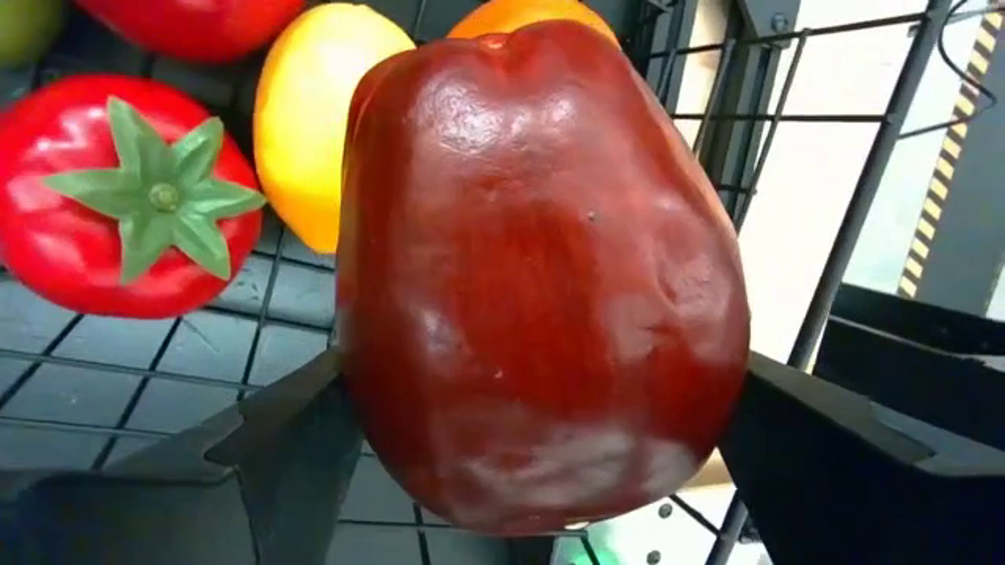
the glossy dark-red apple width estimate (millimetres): 64
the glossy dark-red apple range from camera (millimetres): 72
